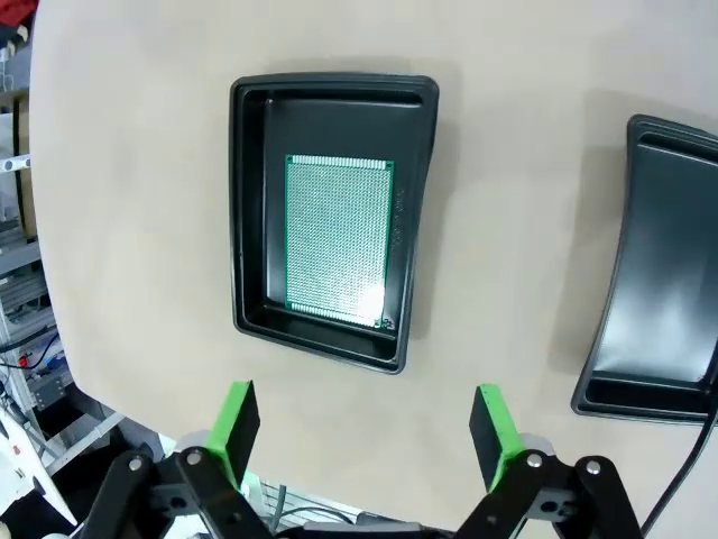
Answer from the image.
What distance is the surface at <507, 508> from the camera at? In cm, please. 7.4
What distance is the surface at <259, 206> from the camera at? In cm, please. 28.9
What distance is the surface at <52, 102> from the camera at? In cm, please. 35.2
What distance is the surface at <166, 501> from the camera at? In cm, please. 8.8
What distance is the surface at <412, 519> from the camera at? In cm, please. 35.3
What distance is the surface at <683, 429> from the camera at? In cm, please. 23.2
